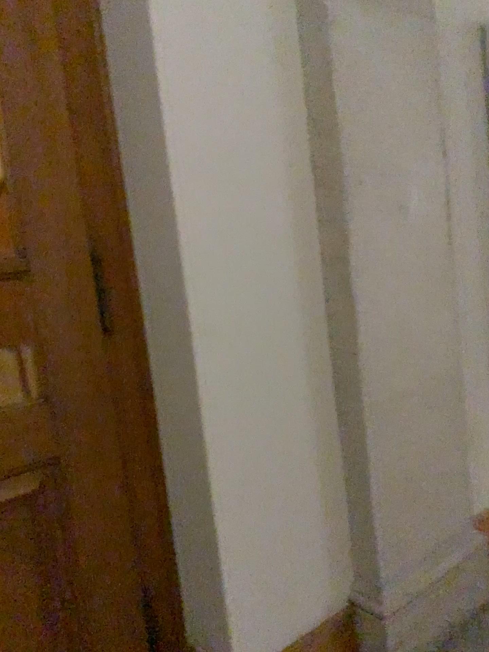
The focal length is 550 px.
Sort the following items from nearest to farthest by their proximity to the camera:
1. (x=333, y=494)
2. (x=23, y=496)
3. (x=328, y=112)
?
1. (x=23, y=496)
2. (x=328, y=112)
3. (x=333, y=494)

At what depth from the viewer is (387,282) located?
1730mm

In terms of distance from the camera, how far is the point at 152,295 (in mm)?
1464

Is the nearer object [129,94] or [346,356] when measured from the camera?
[129,94]

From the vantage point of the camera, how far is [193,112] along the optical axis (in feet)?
4.57

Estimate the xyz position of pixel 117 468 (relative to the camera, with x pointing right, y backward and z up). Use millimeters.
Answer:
(-360, -1557, -428)

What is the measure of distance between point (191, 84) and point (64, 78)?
0.35 m

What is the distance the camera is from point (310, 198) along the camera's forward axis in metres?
1.63

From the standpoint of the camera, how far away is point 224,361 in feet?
4.84

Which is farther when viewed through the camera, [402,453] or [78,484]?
[402,453]

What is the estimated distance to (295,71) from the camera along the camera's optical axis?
1.59 metres

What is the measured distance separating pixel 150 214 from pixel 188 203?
11 cm

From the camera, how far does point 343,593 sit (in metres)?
1.77

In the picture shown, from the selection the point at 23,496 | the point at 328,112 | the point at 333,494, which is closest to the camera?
the point at 23,496

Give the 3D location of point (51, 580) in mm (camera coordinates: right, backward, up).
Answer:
(-506, -1434, -688)

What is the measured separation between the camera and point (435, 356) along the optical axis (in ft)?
6.29

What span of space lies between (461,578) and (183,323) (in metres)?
1.44

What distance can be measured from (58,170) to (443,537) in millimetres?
1743

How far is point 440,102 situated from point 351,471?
146 centimetres

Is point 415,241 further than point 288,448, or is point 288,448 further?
point 415,241

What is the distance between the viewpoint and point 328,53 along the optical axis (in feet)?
5.03

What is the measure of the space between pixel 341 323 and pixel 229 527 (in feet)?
2.16

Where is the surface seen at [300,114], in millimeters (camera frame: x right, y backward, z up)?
(168, -1604, 601)
